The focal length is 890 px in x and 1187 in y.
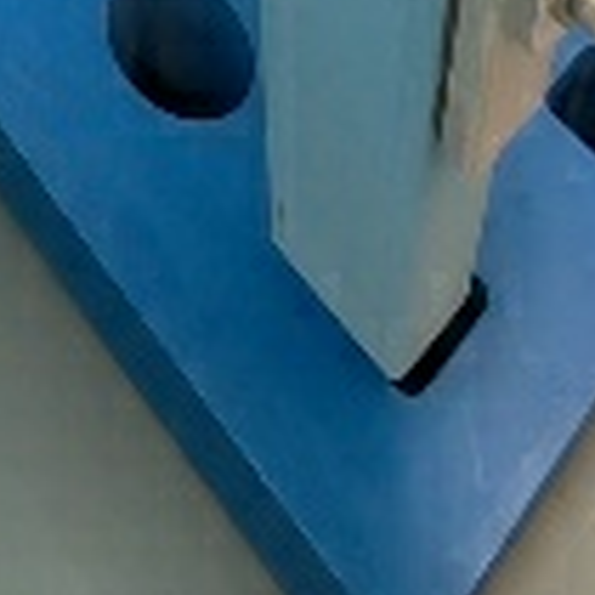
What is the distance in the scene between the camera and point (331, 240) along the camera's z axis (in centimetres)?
17.7

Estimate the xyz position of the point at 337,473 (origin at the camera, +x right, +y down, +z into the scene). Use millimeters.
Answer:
(8, 26, 184)

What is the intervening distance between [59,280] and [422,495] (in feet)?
0.40

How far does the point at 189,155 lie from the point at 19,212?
0.07 metres

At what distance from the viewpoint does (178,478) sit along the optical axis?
23.4 centimetres

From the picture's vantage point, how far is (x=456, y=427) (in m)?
0.19

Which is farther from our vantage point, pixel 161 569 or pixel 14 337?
pixel 14 337

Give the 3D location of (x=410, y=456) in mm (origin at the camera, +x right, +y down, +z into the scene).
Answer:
(23, 24, 185)

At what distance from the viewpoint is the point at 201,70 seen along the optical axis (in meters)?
0.26

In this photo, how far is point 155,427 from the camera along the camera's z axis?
9.42 inches

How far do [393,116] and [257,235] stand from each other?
6.7cm

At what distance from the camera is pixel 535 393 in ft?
0.62

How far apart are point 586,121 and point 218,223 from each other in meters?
0.11

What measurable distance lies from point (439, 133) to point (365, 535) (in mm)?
67

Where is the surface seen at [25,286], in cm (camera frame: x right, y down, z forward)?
(-7.7, -0.3, 25.5)

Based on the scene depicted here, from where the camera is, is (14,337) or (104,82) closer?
(104,82)

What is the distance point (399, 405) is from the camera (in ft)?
0.62

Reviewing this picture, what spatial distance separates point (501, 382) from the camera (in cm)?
19.1

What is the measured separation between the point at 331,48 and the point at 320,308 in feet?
0.20

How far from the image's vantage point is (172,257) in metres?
0.20

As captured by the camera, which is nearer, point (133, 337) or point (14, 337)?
point (133, 337)
